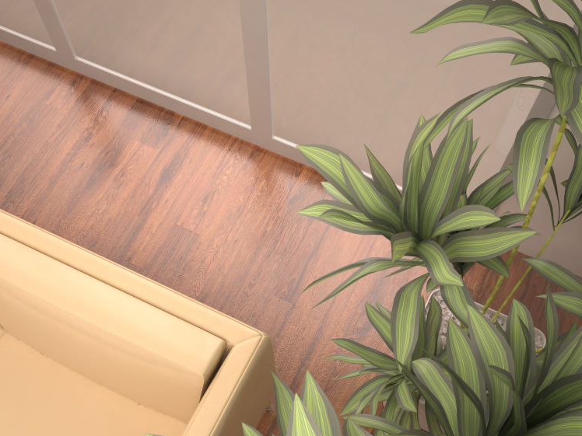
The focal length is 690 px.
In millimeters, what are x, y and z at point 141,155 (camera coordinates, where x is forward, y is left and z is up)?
(3110, 675, 282)

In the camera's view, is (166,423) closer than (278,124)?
Yes

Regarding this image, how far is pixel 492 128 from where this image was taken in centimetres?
233

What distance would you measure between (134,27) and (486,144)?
4.77 feet

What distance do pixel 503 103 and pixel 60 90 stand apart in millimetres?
2080

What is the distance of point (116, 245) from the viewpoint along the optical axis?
2894 millimetres

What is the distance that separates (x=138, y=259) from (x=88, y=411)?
83 cm

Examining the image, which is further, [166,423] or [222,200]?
[222,200]

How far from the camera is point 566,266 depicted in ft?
9.20

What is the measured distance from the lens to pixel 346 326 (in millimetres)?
2723

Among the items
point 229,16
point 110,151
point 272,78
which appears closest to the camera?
point 229,16

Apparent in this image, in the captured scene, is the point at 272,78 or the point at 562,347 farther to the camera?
the point at 272,78

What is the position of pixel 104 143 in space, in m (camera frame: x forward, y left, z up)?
(3.14, 0.85, 0.34)

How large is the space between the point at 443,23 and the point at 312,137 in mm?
1590

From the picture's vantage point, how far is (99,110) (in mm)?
3228

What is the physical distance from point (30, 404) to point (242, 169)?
137 cm

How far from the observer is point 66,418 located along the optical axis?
2.14m

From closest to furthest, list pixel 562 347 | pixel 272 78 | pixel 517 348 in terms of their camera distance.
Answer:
pixel 562 347 → pixel 517 348 → pixel 272 78

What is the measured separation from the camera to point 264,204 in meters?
2.99

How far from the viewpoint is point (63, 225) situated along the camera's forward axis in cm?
294

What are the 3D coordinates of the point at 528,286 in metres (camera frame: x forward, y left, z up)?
(2.80, -0.97, -0.28)

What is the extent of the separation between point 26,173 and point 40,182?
0.28 feet

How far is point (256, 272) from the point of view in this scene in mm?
2835
